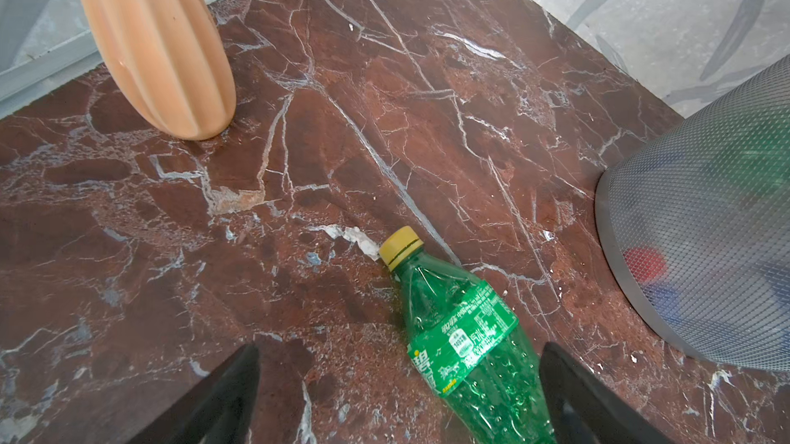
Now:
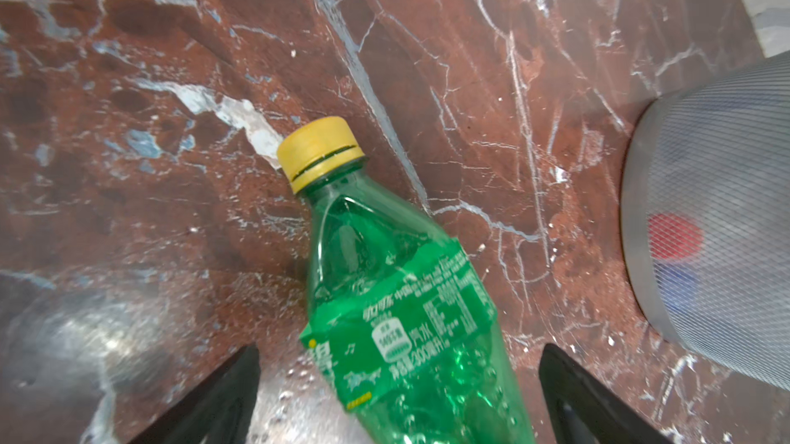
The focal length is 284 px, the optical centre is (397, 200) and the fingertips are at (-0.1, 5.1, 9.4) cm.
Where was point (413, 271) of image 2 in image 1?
[464, 300]
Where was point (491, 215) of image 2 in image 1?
[506, 270]
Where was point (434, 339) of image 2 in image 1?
[485, 338]
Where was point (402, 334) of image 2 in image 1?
[466, 338]
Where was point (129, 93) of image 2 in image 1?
[305, 234]
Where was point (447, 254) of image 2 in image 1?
[481, 287]
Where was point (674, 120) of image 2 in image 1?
[620, 181]
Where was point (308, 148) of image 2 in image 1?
[396, 244]
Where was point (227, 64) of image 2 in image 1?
[345, 211]
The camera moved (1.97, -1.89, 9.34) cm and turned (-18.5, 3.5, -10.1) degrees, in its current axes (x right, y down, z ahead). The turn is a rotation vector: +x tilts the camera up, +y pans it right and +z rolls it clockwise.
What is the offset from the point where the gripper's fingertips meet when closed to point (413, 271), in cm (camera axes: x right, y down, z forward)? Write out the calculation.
Match in image 1: (464, 300)
Lens distortion: small, but non-square pixels can throw off triangulation
Estimated depth: about 10.1 cm
Right of the camera = (x - centre x) * depth / focal length = (413 - 397) * 10.1 / 284 = 0.6 cm
Down from the camera = (y - centre y) * depth / focal length = (271 - 200) * 10.1 / 284 = 2.5 cm
Offset = (right, down, depth) - fingertips = (0.6, 2.5, 10.1) - (-0.1, 5.1, 9.4) = (0.7, -2.6, 0.7) cm
Between the fingers? no
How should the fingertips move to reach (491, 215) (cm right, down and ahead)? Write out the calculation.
Match in image 1: (506, 270)
Lens distortion: small, but non-square pixels can throw off triangulation
Estimated depth: about 16.6 cm
Right of the camera = (x - centre x) * depth / focal length = (491 - 397) * 16.6 / 284 = 5.5 cm
Down from the camera = (y - centre y) * depth / focal length = (215 - 200) * 16.6 / 284 = 0.9 cm
Offset = (right, down, depth) - fingertips = (5.5, 0.9, 16.6) - (-0.1, 5.1, 9.4) = (5.6, -4.2, 7.2) cm
Between the fingers? no
